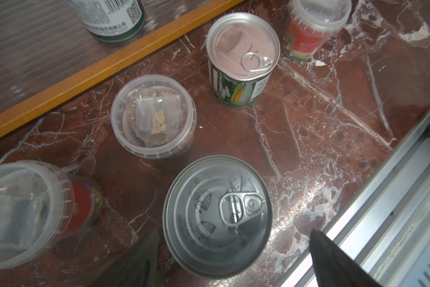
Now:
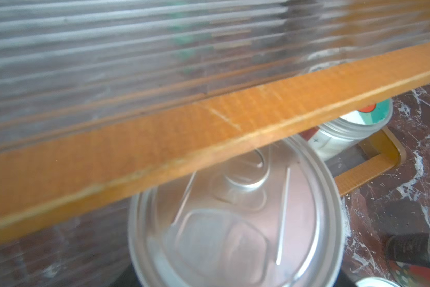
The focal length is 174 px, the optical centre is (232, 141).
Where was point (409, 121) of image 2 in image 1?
out of view
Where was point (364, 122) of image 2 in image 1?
out of view
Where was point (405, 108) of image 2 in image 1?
out of view
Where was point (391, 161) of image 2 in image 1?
out of view
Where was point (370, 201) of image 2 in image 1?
[271, 11]
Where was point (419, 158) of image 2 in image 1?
out of view
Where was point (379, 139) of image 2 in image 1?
out of view
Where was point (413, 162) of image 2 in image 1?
out of view
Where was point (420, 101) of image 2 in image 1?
out of view
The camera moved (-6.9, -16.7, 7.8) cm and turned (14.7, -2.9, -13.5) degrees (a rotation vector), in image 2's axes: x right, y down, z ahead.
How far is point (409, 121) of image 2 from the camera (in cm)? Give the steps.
Same point in image 1: out of view, so can't triangulate
Depth ≈ 29.8 cm
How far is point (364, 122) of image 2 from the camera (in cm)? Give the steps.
Same point in image 1: out of view, so can't triangulate
Depth ≈ 14.1 cm
